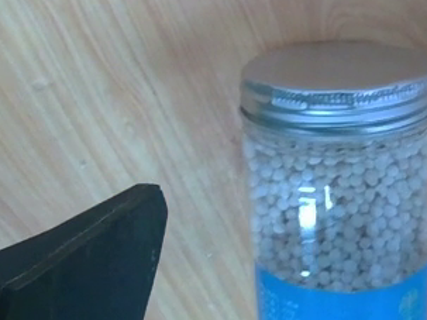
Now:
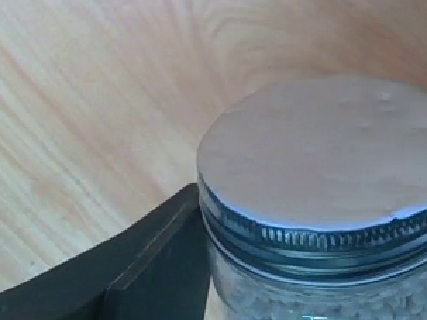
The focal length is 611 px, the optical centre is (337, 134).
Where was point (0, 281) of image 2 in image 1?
[46, 174]
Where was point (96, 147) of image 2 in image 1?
[183, 62]
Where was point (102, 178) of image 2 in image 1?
[179, 93]
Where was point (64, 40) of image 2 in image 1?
out of view
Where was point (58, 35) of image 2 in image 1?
out of view
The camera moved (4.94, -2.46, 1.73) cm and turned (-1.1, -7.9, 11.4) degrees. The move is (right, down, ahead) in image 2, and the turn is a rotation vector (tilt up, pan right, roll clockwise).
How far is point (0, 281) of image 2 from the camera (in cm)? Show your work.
Same point in image 1: (46, 174)
Lens distortion: small
Corrected for the turn = (46, 174) rotated by (1.1, 7.9, -11.4) degrees = (155, 206)
Shift in x = 155 − 0 = 155 px
Pixels from centre = 155 − 337 = -182 px
Depth = (focal length × move right − pixels from centre × move ahead) / shift = (611 × 4.94 − (-182) × 1.73) / 155 = (3018.34 − (-314.86)) / 155 = 3333.2 / 155 = 21.5 cm
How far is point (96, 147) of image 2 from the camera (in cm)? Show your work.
Same point in image 1: (183, 62)
Lens distortion: small
Corrected for the turn = (183, 62) rotated by (1.1, 7.9, -11.4) degrees = (257, 75)
Shift in x = 257 − 96 = 161 px
Pixels from centre = 257 − 337 = -80 px
Depth = (focal length × move right − pixels from centre × move ahead) / shift = (611 × 4.94 − (-80) × 1.73) / 161 = (3018.34 − (-138.4)) / 161 = 3156.74 / 161 = 19.6 cm
